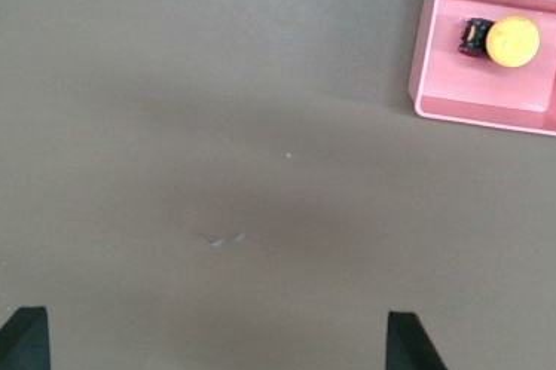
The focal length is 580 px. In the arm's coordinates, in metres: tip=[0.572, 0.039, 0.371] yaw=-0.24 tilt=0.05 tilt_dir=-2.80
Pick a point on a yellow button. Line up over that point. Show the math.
Yellow button: pixel (513, 40)
Where the gripper would land: (263, 123)
Error right in the image ≈ 0.191 m
Error up in the image ≈ 0.076 m
Image right, in the arm's axes = (cos(yaw), sin(yaw)) = (cos(-0.24), sin(-0.24)) = (0.971, -0.238)
Image up, in the arm's axes = (-sin(yaw), cos(yaw)) = (0.238, 0.971)
Move = error right × image right + error up × image up = 0.191 × (0.971, -0.238) + 0.076 × (0.238, 0.971) = (0.204, 0.028) m
New position = tip + move = (0.572, 0.039) + (0.204, 0.028) = (0.776, 0.067) m
Length of the move = √(0.204² + 0.028²) = 0.206 m
Lined up before moving (within 0.02 m)? 0.206 ≥ 0.02, so no
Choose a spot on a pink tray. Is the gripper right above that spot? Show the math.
Pink tray: pixel (549, 95)
Where the gripper would land: (263, 123)
Error right in the image ≈ 0.257 m
Error up in the image ≈ 0.025 m
Image right, in the arm's axes = (cos(yaw), sin(yaw)) = (cos(-0.24), sin(-0.24)) = (0.971, -0.238)
Image up, in the arm's axes = (-sin(yaw), cos(yaw)) = (0.238, 0.971)
Move = error right × image right + error up × image up = 0.257 × (0.971, -0.238) + 0.025 × (0.238, 0.971) = (0.255, -0.037) m
New position = tip + move = (0.572, 0.039) + (0.255, -0.037) = (0.827, 0.002) m
Length of the move = √(0.255² + (-0.037)²) = 0.258 m
Lined up (within 0.02 m)? 0.258 ≥ 0.02, so no
